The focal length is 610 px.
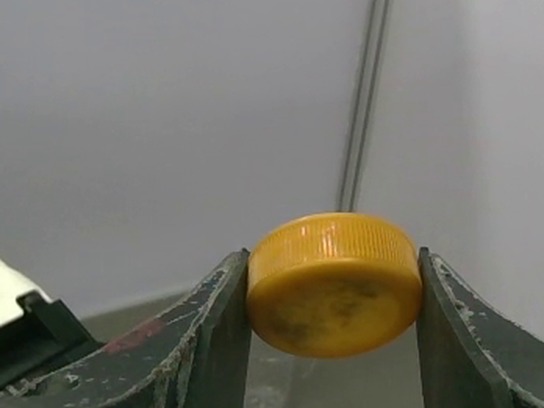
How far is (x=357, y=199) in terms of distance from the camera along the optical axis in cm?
114.4

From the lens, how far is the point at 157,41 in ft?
2.747

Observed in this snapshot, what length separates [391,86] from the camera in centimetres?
101.8

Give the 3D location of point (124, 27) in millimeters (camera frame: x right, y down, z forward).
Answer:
(-187, -227, 806)

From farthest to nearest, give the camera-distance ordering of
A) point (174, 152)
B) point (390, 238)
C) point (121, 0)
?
point (174, 152) → point (121, 0) → point (390, 238)

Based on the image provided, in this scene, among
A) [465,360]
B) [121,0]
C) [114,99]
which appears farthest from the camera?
[114,99]

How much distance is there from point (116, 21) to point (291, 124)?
0.332m

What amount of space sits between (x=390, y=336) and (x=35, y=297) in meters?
0.208

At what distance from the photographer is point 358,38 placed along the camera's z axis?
1010 millimetres

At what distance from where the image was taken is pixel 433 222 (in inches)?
38.83

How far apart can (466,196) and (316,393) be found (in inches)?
14.81

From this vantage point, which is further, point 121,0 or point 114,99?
point 114,99

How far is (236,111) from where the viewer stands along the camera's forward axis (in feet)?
3.115

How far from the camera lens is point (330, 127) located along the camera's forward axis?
3.489 ft

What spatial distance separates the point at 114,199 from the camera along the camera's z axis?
0.907 metres

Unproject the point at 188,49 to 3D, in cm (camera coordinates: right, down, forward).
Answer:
(-11.4, -21.5, 86.4)

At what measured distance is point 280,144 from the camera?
1023 millimetres

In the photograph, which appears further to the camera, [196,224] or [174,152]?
[196,224]

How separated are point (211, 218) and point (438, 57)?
1.449ft

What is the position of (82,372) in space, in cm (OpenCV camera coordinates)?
(-2.4, 2.2, 8.4)

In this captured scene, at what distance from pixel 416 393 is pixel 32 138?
58.8cm

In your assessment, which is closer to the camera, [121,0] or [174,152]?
[121,0]

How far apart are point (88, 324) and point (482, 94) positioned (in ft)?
2.101
